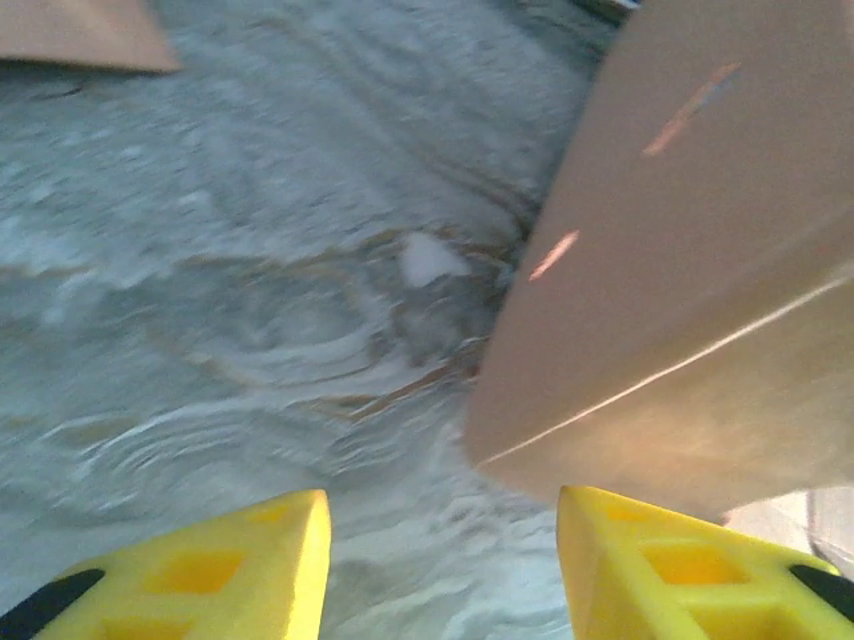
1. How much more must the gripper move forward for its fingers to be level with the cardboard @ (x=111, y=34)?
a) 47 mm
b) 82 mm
b
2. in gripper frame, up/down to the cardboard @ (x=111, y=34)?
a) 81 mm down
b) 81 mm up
b
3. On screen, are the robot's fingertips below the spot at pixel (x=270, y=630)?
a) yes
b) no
b
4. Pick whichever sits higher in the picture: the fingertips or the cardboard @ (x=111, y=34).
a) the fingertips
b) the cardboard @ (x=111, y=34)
b
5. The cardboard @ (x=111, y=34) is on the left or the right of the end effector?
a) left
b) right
a
